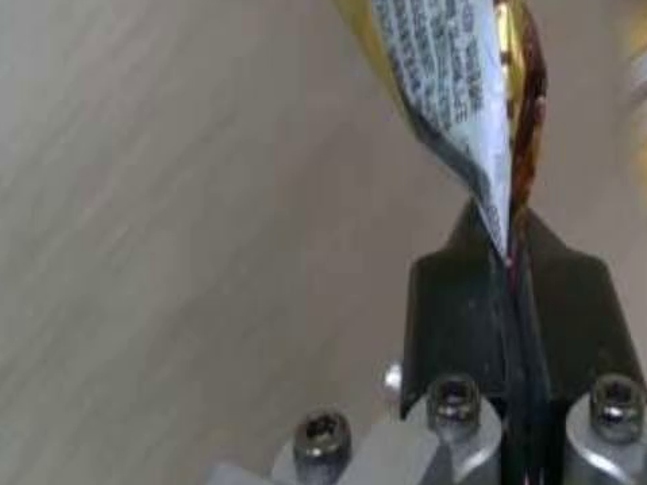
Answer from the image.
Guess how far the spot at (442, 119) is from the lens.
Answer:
122 millimetres
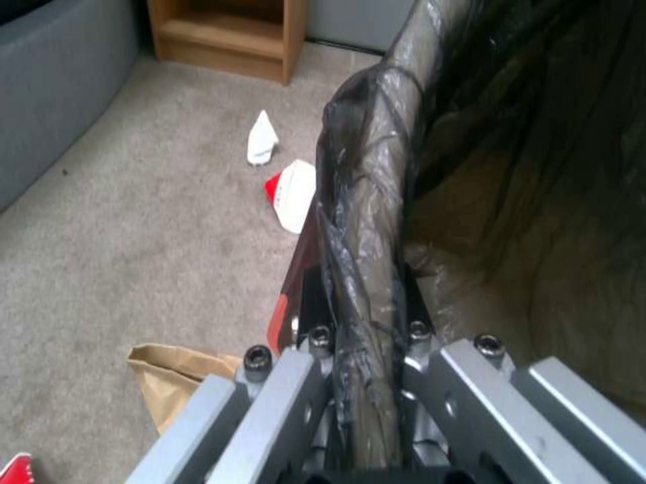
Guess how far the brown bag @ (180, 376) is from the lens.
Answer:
395 millimetres
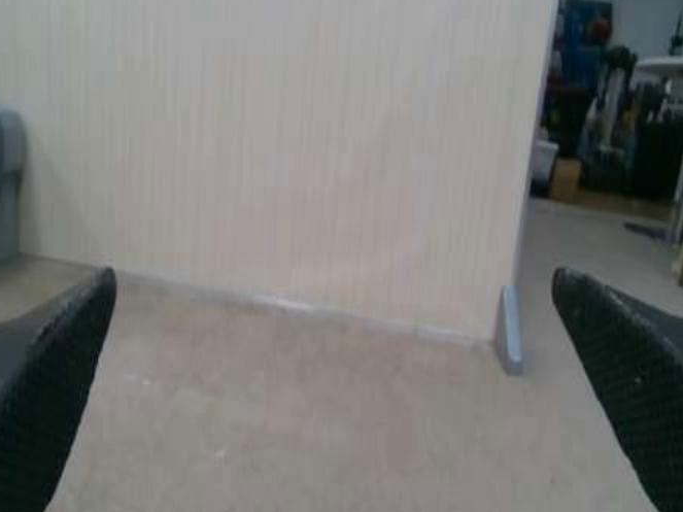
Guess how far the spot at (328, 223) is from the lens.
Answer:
1208 millimetres
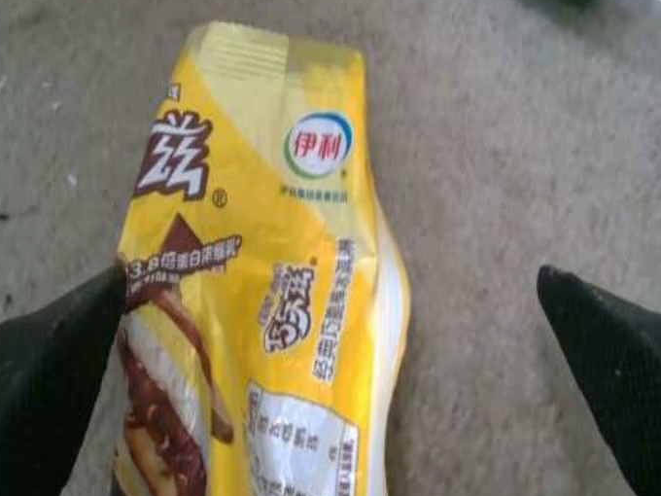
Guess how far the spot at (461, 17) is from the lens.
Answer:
185 millimetres
